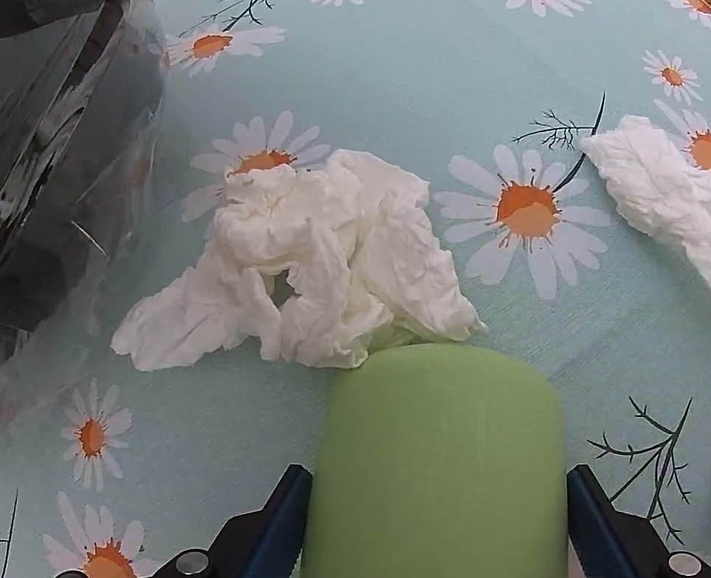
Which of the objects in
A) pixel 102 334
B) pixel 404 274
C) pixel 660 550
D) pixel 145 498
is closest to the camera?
pixel 660 550

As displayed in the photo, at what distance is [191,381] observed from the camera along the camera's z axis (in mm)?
145

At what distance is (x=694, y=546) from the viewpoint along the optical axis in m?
0.105

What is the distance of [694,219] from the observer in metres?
0.119

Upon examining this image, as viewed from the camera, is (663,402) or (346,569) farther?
(663,402)

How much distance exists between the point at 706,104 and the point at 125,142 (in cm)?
25.5

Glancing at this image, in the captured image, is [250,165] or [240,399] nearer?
[240,399]

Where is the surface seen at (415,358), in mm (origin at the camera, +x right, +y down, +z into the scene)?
(14, 16, 102)

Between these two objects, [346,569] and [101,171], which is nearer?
[346,569]

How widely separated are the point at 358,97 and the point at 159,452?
6.05 inches

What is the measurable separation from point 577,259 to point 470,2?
15.2cm

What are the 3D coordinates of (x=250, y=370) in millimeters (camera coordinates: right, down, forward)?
(-34, 25, 144)

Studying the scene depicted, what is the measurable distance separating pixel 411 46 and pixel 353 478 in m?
0.182

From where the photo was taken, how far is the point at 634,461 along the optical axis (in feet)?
0.393

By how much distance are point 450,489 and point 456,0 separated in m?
0.227

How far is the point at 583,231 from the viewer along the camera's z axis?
5.87 inches

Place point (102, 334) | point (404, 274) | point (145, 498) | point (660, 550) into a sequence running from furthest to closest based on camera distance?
point (102, 334) → point (145, 498) → point (404, 274) → point (660, 550)

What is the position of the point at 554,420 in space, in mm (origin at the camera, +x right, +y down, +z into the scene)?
(47, 31, 97)

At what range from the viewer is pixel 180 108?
0.190 meters

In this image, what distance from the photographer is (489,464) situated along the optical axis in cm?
8.4

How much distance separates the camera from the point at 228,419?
0.140 m

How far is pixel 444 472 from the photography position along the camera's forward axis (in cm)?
8.4

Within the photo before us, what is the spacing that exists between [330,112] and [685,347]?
0.163 m
